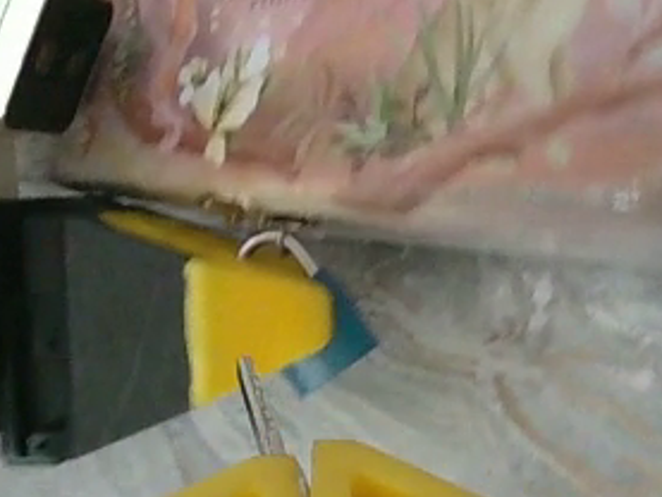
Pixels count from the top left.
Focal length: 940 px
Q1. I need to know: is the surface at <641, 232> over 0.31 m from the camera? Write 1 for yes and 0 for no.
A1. 0

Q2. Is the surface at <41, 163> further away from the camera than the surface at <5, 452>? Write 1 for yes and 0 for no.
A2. 1

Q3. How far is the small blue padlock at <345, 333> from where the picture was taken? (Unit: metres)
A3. ~0.242 m

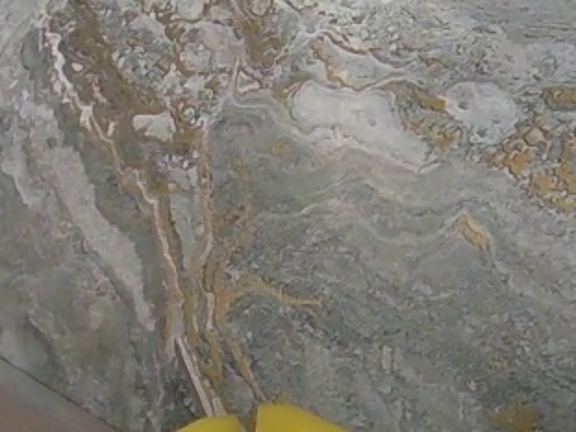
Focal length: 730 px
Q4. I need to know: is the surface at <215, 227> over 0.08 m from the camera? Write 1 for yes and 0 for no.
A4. 1

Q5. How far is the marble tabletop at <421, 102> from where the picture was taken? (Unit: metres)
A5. ~0.170 m

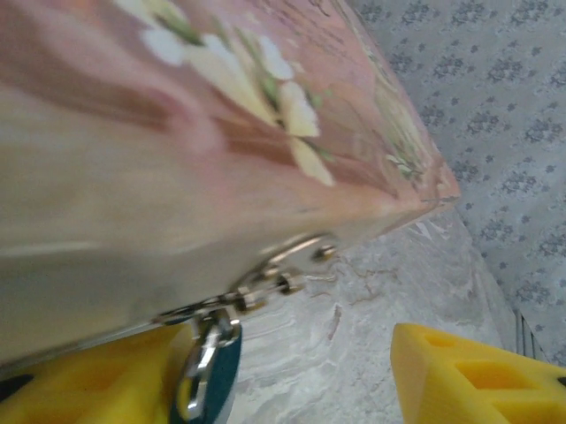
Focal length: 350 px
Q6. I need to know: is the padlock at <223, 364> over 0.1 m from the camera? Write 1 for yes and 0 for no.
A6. 0

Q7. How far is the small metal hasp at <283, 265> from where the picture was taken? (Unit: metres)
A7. ~0.065 m

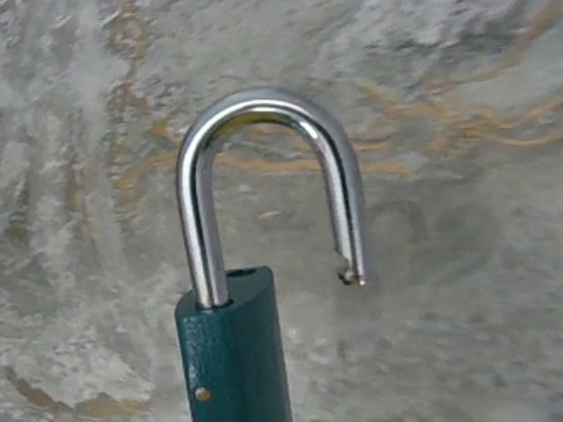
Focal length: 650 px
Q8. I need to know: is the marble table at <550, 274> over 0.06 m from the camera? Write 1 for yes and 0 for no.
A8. 1

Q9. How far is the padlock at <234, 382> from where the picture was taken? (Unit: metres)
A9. ~0.076 m

